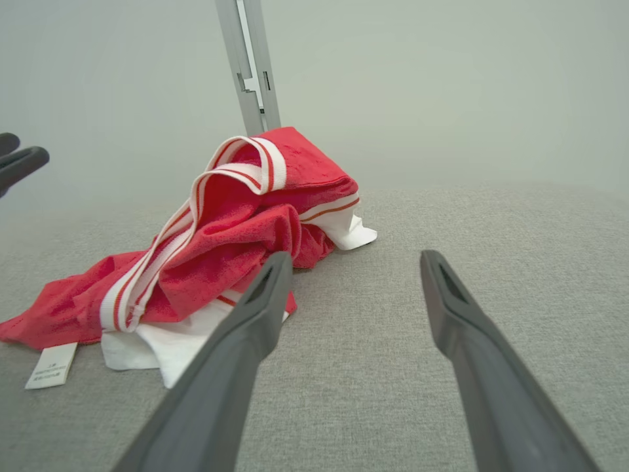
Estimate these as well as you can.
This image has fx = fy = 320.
Query: How far back from the lens is the small white label at (52,366)?
Result: 24.4 centimeters
Query: If I drew a straight line from the small white label at (52,366) to the surface at (99,325), how long would it be?
Result: 5.3 centimeters
Query: Estimate the distance from the camera to the surface at (156,77).
Result: 69.8 centimeters
Query: I'd like the distance from the camera to the surface at (135,147).
Result: 79.0 centimeters
Query: Verify: the surface at (473,342) has smaller depth from the camera than the surface at (99,325). Yes or no?
Result: Yes
